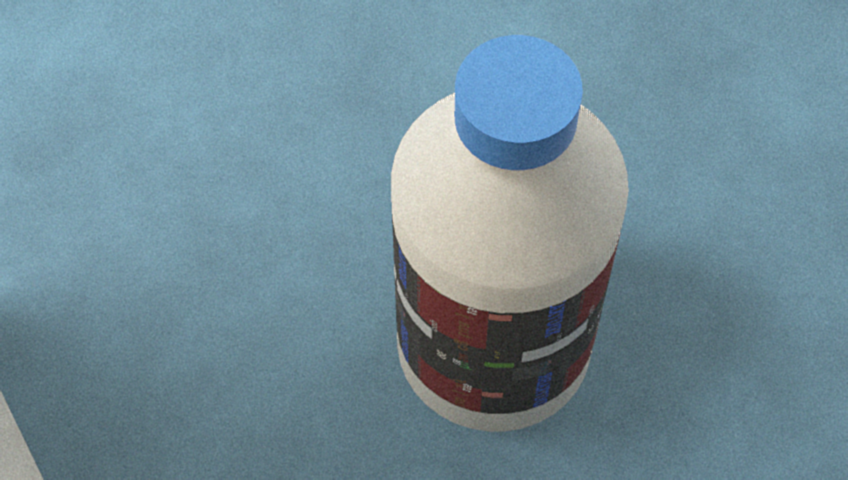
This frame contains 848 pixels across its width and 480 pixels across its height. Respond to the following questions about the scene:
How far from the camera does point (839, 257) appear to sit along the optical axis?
511mm

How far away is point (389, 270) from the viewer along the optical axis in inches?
20.02

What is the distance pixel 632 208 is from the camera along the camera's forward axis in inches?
20.43

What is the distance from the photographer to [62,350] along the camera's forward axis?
496 millimetres

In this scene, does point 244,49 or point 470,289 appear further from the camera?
point 244,49

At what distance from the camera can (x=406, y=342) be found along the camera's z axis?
1.522 feet

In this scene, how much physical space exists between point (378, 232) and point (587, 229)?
0.136m

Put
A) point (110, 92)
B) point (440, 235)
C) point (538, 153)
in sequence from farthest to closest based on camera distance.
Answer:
point (110, 92) > point (440, 235) > point (538, 153)

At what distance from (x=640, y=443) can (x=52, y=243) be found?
0.661ft

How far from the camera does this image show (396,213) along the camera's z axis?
0.402 meters

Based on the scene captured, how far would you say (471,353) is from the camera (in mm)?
432

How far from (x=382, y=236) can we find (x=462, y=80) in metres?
0.153

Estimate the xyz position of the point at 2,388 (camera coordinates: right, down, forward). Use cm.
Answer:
(-13.2, 4.7, 49.0)

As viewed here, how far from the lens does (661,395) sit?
1.602ft

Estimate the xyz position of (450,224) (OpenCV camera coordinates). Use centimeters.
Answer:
(0.7, -0.4, 38.8)

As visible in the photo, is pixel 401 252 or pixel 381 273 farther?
pixel 381 273

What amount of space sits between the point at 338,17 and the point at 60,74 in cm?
9.9

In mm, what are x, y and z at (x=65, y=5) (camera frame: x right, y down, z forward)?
(-128, -84, 557)

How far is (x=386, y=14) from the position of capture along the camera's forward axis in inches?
21.87

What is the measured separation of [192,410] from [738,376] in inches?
6.76

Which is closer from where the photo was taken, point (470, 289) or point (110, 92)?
point (470, 289)

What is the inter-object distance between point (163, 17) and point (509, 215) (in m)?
0.220

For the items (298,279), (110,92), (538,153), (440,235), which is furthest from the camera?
(110,92)
